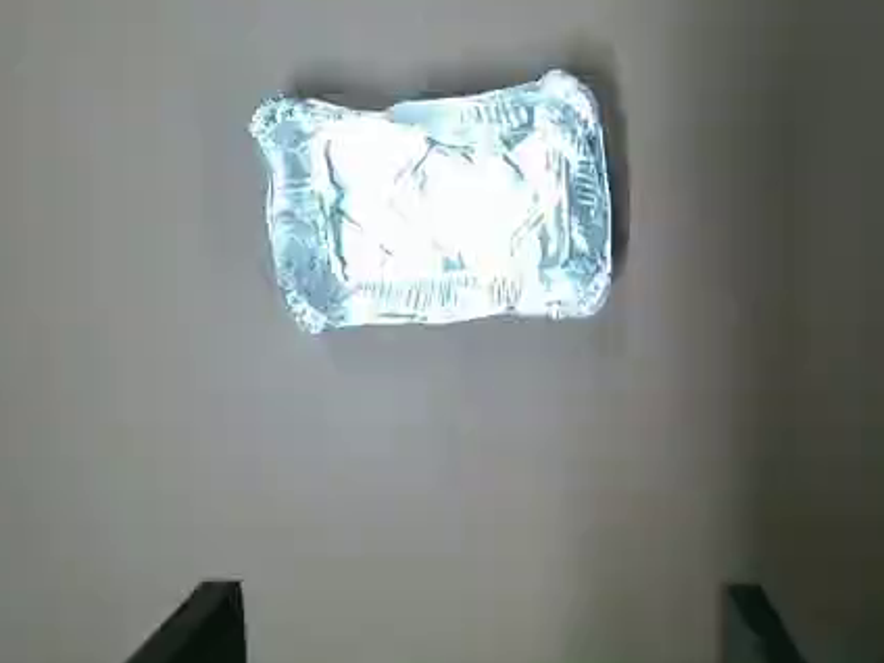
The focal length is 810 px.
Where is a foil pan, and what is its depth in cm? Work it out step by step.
Position in the image: (447, 209)
Opposite edges: (267, 221), (608, 190)
Size in pixels = √((608 - 267)² + (221 - 190)²) = 342 px
Real size ≈ 22.7 cm
Depth = focal length · real size / size in pixels = 810 · 22.7 / 342 = 53.8 cm
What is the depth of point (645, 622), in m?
0.662
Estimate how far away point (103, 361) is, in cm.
61.1
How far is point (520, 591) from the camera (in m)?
0.657
